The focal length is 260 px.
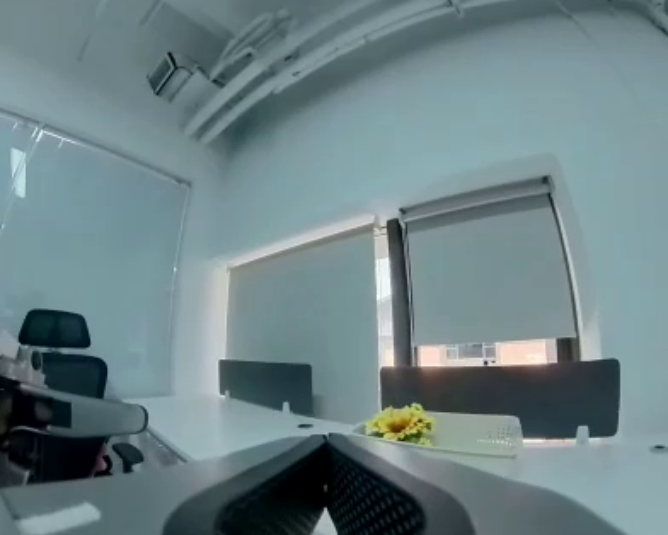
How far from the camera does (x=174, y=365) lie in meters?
1.51

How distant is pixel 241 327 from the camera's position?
1.73 meters

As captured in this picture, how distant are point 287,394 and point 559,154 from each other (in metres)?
1.57

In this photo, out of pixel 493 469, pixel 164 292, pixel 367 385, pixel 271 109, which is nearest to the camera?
pixel 493 469

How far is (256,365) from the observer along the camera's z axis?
1.30 meters

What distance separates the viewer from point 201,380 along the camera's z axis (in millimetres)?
1617

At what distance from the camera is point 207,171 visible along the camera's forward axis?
6.748 ft

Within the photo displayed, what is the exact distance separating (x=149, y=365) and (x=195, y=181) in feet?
4.70

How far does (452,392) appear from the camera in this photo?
2.411ft

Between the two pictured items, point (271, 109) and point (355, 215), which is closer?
point (355, 215)

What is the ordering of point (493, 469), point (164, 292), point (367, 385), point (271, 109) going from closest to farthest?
point (493, 469) < point (367, 385) < point (164, 292) < point (271, 109)

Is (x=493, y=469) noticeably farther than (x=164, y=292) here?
No

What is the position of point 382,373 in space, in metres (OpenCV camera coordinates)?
(0.181, 0.391, 0.892)

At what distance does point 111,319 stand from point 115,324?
38 mm

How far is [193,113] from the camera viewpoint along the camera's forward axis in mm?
1967

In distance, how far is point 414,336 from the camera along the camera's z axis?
1115 millimetres

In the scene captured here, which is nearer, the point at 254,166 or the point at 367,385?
the point at 367,385

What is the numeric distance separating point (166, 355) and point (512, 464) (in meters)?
1.88

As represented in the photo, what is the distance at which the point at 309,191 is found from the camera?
4.916 feet

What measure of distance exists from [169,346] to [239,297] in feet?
1.97

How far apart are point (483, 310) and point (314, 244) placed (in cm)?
97.1

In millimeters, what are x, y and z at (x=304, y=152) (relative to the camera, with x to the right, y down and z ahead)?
(-190, -743, 1633)

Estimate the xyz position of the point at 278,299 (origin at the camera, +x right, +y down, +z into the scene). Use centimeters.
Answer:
(-34.7, 19.2, 158.6)
